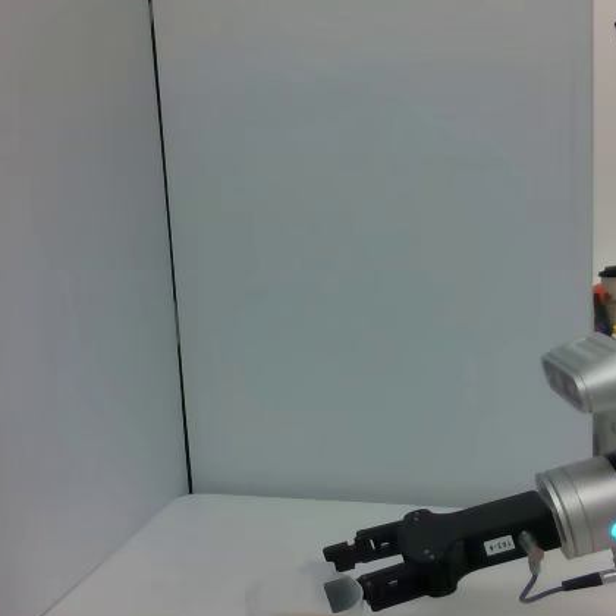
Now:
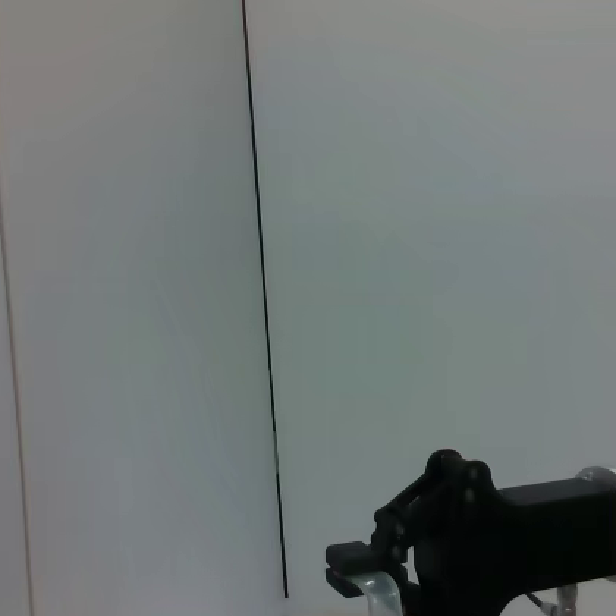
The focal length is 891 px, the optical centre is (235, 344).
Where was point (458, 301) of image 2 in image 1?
[363, 167]
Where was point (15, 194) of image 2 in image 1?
out of view
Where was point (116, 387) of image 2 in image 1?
[4, 255]
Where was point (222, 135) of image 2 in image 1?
out of view
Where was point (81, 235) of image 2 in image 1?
out of view
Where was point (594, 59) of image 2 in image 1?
out of view
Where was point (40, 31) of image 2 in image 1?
out of view
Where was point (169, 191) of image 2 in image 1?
[56, 39]
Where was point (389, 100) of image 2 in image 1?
out of view
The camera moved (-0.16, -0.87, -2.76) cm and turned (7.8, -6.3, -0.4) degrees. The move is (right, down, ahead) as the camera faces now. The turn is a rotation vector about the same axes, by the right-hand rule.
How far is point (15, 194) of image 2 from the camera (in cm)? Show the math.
In image 1: out of view, so can't triangulate
Depth by eye: about 59.3 cm
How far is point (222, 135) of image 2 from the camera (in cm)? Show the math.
In image 1: out of view, so can't triangulate
Depth by eye: about 86.9 cm
